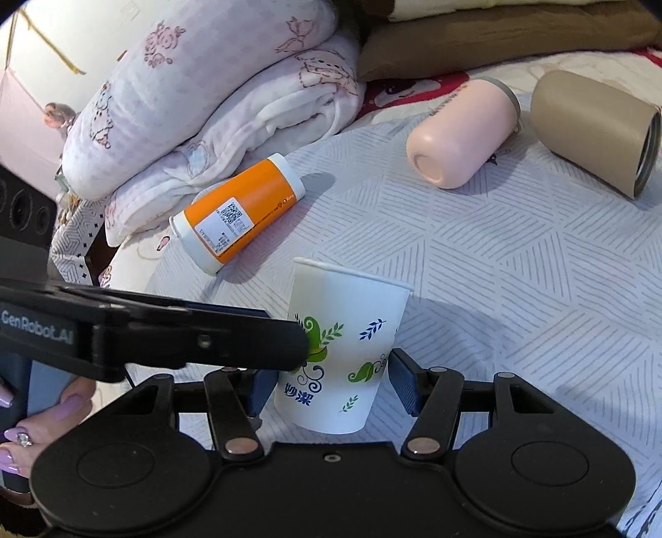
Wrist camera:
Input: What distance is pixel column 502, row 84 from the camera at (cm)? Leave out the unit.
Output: 19.5
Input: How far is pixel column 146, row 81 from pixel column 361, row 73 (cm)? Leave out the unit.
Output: 32.7
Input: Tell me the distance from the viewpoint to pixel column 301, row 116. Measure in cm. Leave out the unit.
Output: 37.8
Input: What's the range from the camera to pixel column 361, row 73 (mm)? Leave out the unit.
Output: 384
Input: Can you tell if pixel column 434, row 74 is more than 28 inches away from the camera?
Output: Nope
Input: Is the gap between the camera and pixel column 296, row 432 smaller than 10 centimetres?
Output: Nope
